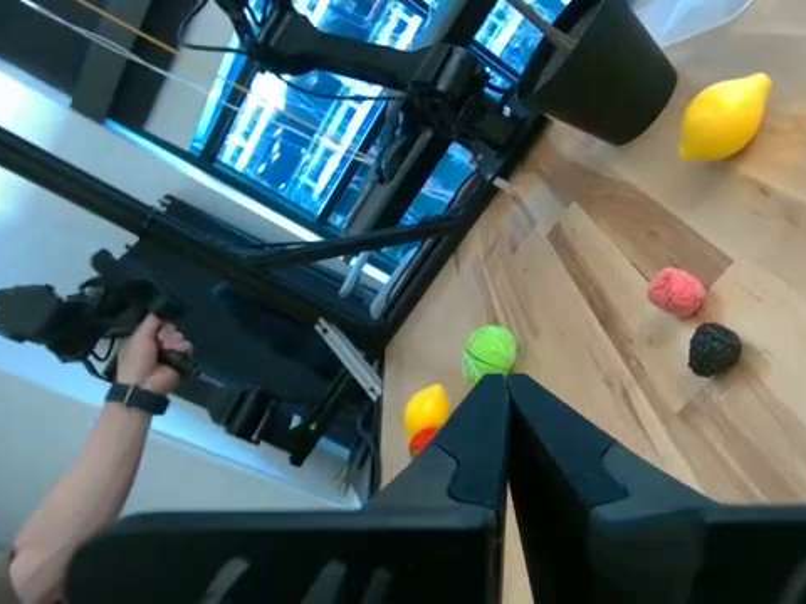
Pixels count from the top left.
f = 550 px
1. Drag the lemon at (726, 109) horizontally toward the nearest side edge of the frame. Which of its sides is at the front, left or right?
Right
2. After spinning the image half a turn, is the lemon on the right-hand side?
No
